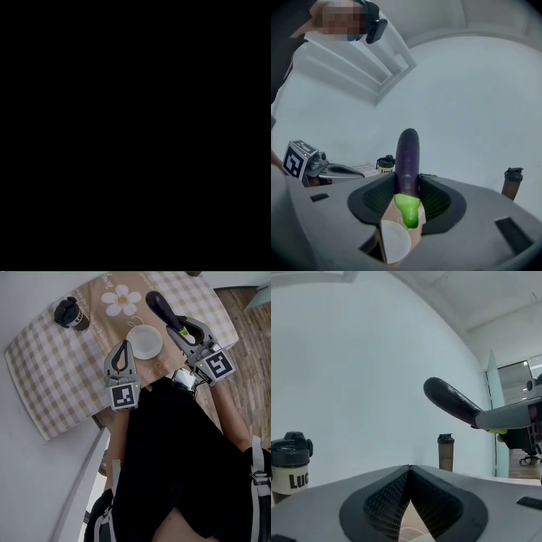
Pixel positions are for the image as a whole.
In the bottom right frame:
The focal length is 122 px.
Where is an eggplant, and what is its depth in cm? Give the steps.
Pixel: (451, 399)
Edge pixels: (446, 411), (459, 392)
Size in the image = √((459 - 446)² + (411 - 392)²) = 23 px
Actual size ≈ 3.8 cm
Distance = focal length · actual size / size in the image = 122 · 3.8 / 23 = 20.2 cm
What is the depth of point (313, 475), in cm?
32.9
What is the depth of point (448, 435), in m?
0.625
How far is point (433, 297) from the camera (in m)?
1.645
